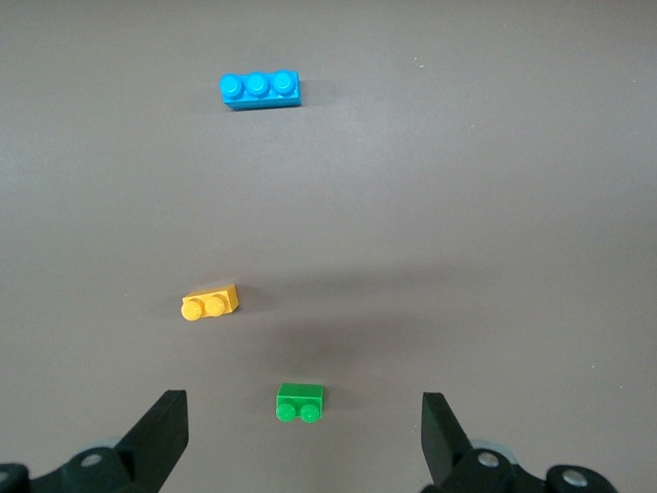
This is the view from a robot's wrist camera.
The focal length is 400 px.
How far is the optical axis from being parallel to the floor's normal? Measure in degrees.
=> 8
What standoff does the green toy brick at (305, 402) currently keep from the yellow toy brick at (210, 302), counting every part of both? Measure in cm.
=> 12.8
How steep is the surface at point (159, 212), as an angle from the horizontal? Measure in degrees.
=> 0
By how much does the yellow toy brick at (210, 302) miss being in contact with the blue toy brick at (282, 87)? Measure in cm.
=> 22.8
